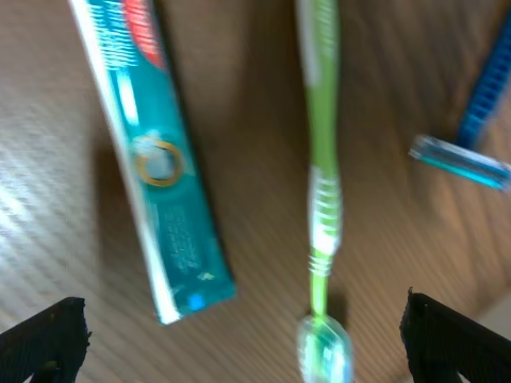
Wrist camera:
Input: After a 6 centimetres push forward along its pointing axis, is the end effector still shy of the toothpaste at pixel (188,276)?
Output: No.
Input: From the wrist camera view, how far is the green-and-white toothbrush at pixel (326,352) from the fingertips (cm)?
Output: 7.9 centimetres.
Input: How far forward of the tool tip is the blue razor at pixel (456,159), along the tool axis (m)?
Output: 0.075 metres.
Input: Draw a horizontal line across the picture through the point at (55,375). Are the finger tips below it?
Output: No.
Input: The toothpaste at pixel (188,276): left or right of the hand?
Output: Left.
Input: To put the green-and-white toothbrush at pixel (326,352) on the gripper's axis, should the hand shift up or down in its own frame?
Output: Down.
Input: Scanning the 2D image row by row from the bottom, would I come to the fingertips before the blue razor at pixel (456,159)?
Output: Yes.
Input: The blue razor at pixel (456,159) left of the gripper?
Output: No.
